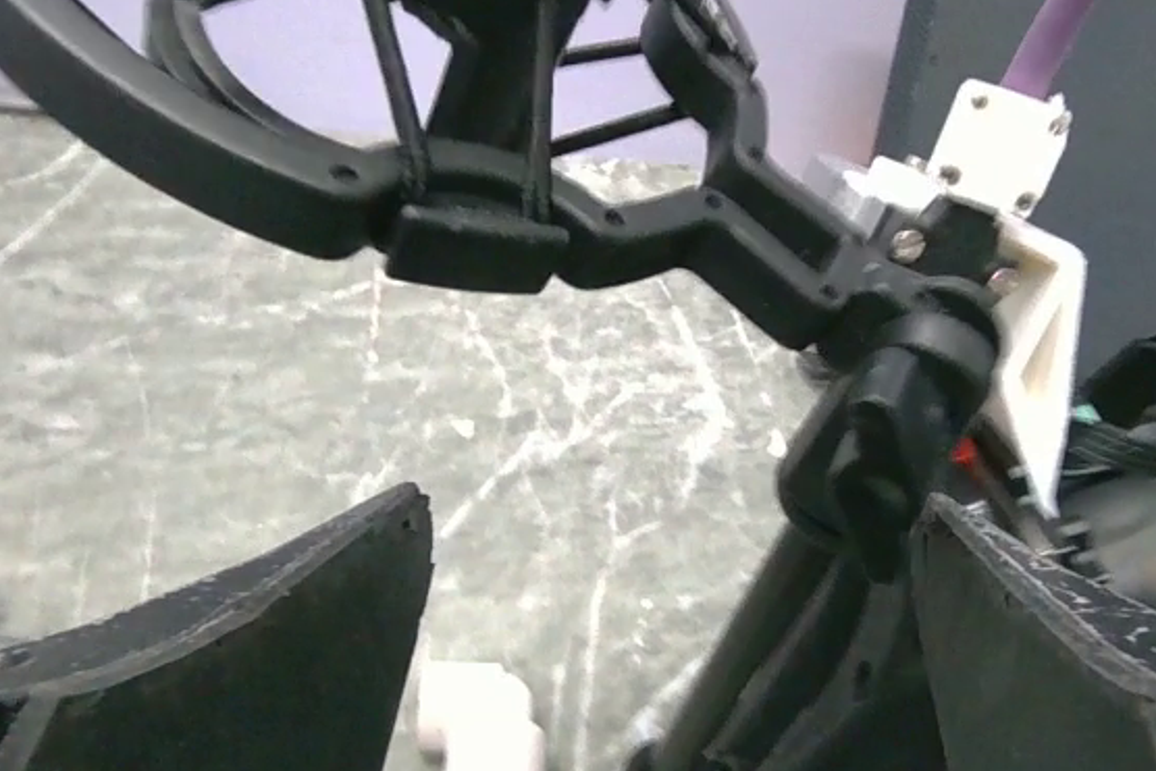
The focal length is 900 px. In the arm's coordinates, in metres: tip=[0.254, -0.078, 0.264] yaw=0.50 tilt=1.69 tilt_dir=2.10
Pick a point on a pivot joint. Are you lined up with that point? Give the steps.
Pivot joint: at (880, 439)
Where the gripper would land if lowered vertically: (672, 507)
Offset right in the image ~ 0.017 m
Offset up in the image ~ -0.019 m (measured in the arm's xy plane; from this camera angle, the point appears above the landing spot)
Image right, in the arm's axes = (cos(yaw), sin(yaw)) = (cos(0.50), sin(0.50)) = (0.878, 0.479)
Image up, in the arm's axes = (-sin(yaw), cos(yaw)) = (-0.479, 0.878)
Move = offset right * image right + offset up * image up = 0.017 * (0.878, 0.479) + (-0.019) * (-0.479, 0.878) = (0.024, -0.009) m
New position = tip + move = (0.254, -0.078) + (0.024, -0.009) = (0.278, -0.087) m
Length of the move = sqrt(0.024**2 + (-0.009)**2) = 0.026 m
Lined up (within 0.02 m)? 0.026 >= 0.02, so no
